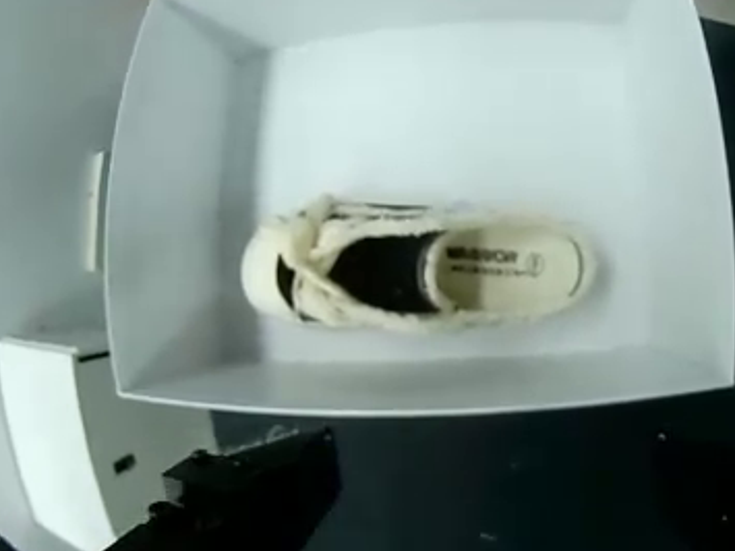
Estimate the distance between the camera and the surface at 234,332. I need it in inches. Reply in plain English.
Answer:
15.4 in.
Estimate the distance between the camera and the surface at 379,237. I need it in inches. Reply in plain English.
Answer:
Looks like 11.2 in.
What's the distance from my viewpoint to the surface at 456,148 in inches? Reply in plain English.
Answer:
Roughly 13.2 in.
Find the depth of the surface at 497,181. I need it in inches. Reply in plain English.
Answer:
I'd estimate 12.9 in.
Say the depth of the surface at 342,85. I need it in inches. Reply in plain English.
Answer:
About 14.3 in.
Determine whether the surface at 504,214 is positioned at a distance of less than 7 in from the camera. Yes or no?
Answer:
No.
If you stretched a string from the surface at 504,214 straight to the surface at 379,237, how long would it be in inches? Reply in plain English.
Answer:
My estimate is 3.4 in.
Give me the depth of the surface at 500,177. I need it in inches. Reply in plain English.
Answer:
Roughly 12.9 in.
